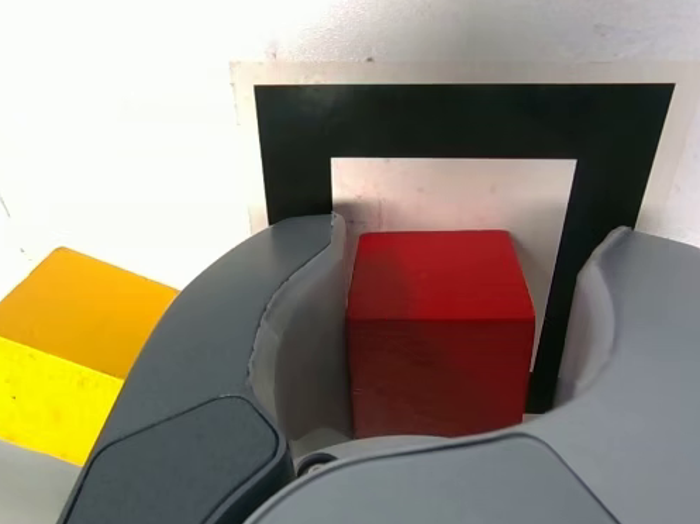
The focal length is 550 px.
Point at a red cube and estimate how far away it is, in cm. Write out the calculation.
Pixel: (440, 328)
Edges: (347, 335), (534, 332)
Size in pixels = √((534 − 347)² + (335 − 332)²) = 187 px
Physical size ≈ 4.0 cm
Distance from the camera = focal length × physical size ÷ size in pixels = 550 × 4.0 ÷ 187 = 11.8 cm
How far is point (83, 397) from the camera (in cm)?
13.9
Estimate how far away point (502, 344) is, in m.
0.117
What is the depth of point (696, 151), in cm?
13.2
